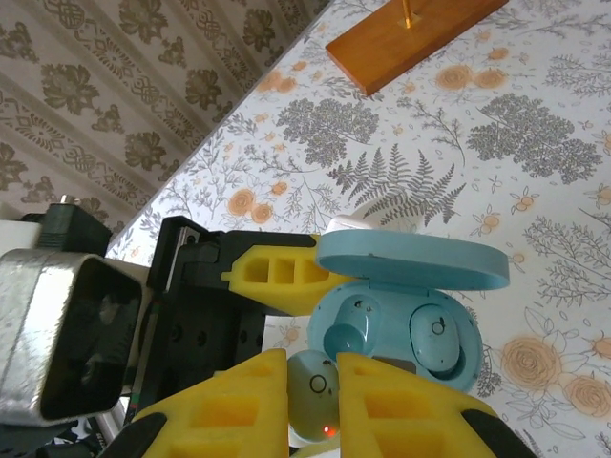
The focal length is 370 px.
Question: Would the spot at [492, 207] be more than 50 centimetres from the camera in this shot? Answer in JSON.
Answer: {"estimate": false}

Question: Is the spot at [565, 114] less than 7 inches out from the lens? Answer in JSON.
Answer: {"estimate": false}

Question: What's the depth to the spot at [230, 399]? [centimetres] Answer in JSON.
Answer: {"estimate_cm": 7.1}

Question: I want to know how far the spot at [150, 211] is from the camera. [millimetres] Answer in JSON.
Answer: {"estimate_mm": 559}

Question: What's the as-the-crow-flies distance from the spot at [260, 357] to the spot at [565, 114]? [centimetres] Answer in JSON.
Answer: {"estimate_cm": 42.1}

